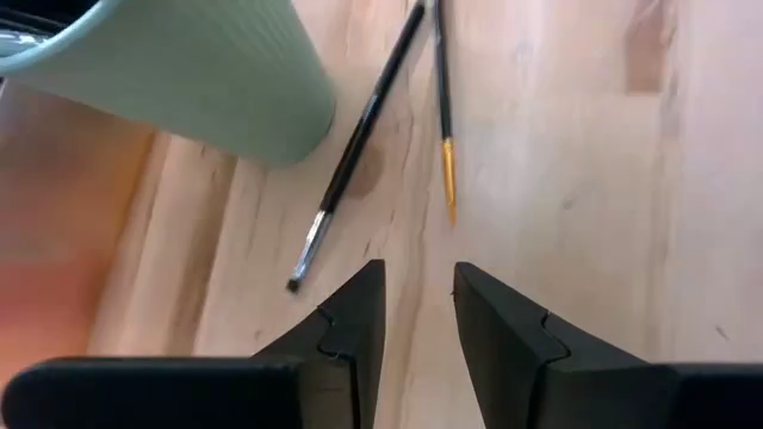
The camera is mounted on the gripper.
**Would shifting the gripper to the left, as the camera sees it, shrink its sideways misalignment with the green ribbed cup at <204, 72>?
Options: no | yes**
yes

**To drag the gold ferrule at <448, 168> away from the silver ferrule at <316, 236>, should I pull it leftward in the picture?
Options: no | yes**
no

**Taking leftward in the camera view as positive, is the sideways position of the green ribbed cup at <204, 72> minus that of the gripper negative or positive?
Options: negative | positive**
positive

